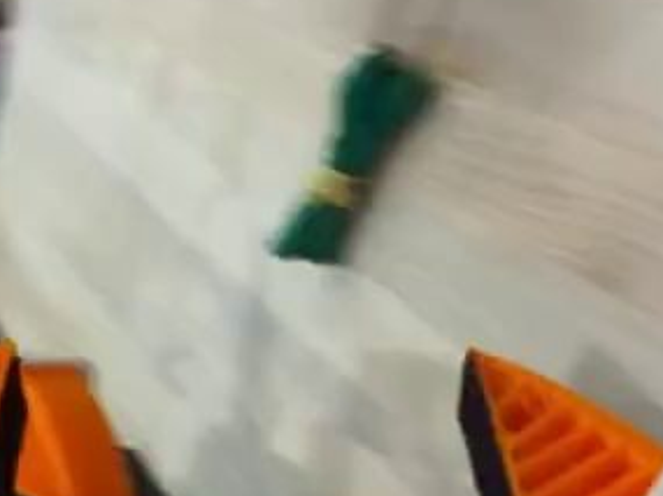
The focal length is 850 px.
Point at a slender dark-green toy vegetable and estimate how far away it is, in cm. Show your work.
Position in the image: (387, 82)
Opposite edges: (290, 257), (403, 60)
Size in pixels = sqrt((403 - 290)^2 + (257 - 60)^2) = 227 px
True size: about 9.7 cm
Distance = focal length * true size / size in pixels = 850 * 9.7 / 227 = 36.3 cm
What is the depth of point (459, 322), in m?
0.336
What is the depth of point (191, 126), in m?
0.521
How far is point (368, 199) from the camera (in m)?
0.381
